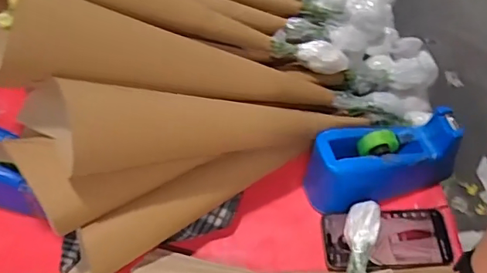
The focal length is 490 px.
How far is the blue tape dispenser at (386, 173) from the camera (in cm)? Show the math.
Edge pixels: (304, 175), (459, 144)
Physical size across the line of sight ~ 21.2 cm
Size in the image = sqrt((459 - 304)**2 + (175 - 144)**2) = 158 px
Depth = focal length * physical size / size in the image = 490 * 21.2 / 158 = 65.7 cm
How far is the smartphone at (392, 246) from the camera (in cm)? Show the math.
Edge pixels: (323, 244), (448, 237)
Physical size across the line of sight ~ 16.3 cm
Size in the image = sqrt((448 - 323)**2 + (244 - 237)**2) = 125 px
Depth = focal length * physical size / size in the image = 490 * 16.3 / 125 = 63.9 cm
